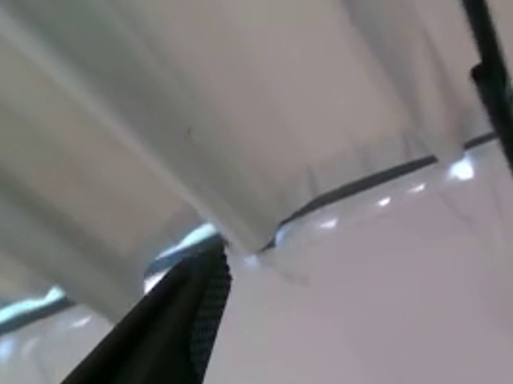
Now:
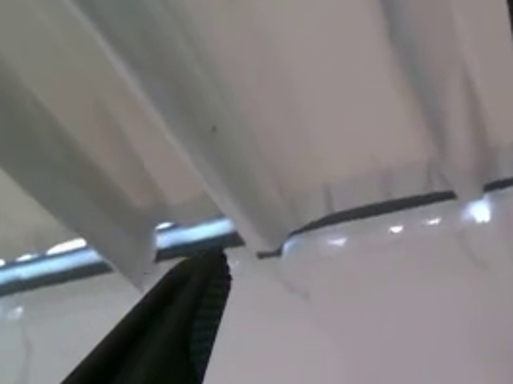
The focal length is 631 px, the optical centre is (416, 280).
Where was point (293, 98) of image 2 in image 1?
[260, 87]
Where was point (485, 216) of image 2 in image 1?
[468, 173]
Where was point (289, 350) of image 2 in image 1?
[297, 335]
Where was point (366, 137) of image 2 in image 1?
[339, 115]
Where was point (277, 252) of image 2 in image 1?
[270, 244]
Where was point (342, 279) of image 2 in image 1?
[339, 258]
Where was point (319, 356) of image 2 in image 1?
[328, 335]
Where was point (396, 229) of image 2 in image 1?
[384, 201]
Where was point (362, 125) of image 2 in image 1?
[333, 104]
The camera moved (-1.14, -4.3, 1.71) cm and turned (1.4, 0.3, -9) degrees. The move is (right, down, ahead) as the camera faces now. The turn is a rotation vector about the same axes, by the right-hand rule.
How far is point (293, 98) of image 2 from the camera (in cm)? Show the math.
Match in image 1: (260, 87)
Lens distortion: small
With the camera's turn undone = (260, 87) rotated by (-1.4, -0.3, 9) degrees = (288, 81)
Shift in y = 81 − 98 = -17 px
Pixels from centre = 81 − 280 = -199 px
Depth = (focal length × move down − pixels from centre × move ahead) ÷ shift = (631 × (-4.3) − (-199) × 1.71) ÷ (-17) = (-2713.3 − (-340.29)) ÷ (-17) = -2373.01 ÷ (-17) = 139.6 cm
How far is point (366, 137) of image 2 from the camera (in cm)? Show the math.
Match in image 1: (339, 115)
Lens distortion: small
With the camera's turn undone = (339, 115) rotated by (-1.4, -0.3, 9) degrees = (362, 121)
Shift in y = 121 − 137 = -16 px
Pixels from centre = 121 − 280 = -159 px
Depth = (focal length × move down − pixels from centre × move ahead) ÷ shift = (631 × (-4.3) − (-159) × 1.71) ÷ (-16) = (-2713.3 − (-271.89)) ÷ (-16) = -2441.41 ÷ (-16) = 152.6 cm
